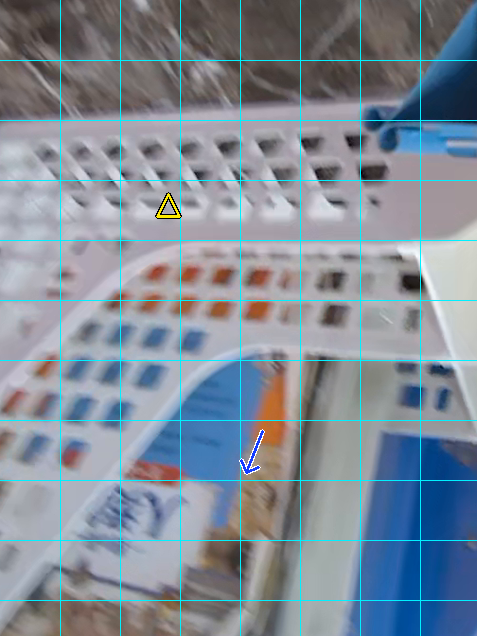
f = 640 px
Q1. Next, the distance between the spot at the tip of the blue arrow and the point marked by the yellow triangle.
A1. 13.3 cm

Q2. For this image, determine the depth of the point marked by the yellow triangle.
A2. 29.3 cm

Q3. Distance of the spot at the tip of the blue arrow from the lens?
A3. 33.4 cm

